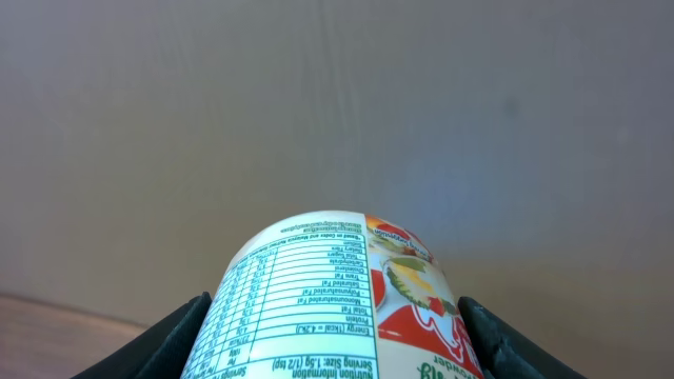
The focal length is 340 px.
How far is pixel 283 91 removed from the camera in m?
0.185

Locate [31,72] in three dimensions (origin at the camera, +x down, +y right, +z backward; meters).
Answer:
(-0.086, -0.224, -0.251)

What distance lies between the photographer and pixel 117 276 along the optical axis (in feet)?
1.130

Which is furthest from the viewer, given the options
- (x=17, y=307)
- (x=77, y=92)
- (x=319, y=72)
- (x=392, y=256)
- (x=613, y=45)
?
(x=17, y=307)

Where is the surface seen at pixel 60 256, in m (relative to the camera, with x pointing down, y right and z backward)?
(0.074, -0.299, -0.370)

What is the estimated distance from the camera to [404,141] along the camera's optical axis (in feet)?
0.572

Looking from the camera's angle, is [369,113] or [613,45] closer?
[613,45]

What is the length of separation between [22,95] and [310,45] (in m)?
0.254

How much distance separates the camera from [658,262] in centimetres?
15.7

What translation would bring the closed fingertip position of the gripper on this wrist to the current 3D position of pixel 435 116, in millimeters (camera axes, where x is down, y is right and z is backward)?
(-69, 49, -68)

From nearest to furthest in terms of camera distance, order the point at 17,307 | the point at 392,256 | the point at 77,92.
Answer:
the point at 392,256 → the point at 77,92 → the point at 17,307

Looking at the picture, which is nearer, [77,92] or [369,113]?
[369,113]

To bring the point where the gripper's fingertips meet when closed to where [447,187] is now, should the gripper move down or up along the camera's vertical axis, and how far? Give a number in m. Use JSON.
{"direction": "up", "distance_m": 0.035}

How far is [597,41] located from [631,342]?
15.8cm

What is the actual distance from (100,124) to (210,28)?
0.131m

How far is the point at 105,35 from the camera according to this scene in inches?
8.29

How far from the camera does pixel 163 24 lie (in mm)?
192

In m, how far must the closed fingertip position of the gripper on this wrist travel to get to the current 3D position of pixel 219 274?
0.212

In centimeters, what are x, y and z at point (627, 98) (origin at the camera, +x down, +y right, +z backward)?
(-3.6, 11.6, -13.4)

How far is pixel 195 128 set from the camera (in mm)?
220

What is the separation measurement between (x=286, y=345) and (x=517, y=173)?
14.4cm

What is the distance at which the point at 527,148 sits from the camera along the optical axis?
155 mm

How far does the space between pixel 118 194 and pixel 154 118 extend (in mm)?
94

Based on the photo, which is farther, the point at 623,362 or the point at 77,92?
the point at 77,92

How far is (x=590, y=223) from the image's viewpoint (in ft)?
0.527

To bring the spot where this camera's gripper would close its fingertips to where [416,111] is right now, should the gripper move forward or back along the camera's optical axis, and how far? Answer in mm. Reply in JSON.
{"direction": "forward", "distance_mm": 70}

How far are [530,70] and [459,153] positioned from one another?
4.6 cm
